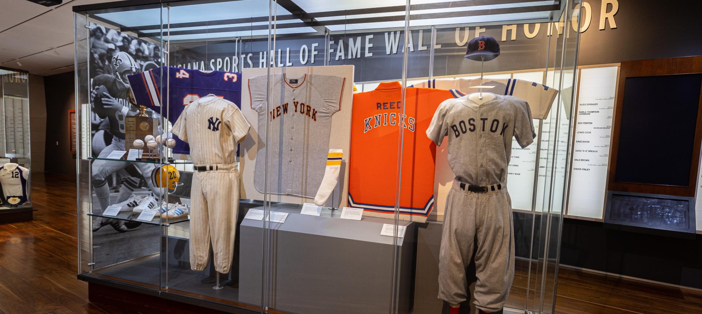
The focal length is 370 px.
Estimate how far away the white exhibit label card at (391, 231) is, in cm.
216.3
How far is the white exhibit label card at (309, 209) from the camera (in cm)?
242.4
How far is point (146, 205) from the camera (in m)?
2.820
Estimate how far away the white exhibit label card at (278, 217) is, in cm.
244.5
